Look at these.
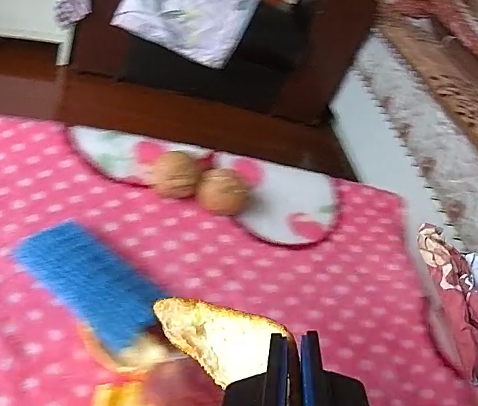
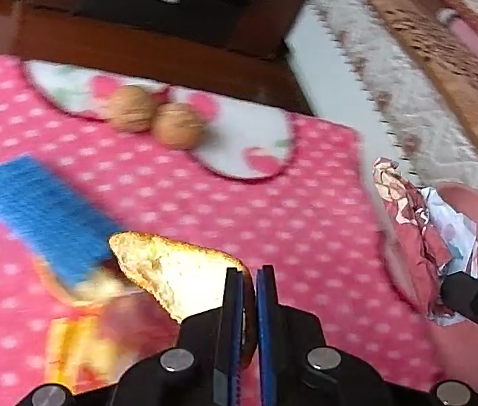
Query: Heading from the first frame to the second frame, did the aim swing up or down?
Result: down
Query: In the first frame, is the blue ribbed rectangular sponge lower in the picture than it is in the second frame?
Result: yes
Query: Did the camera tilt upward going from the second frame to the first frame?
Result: yes
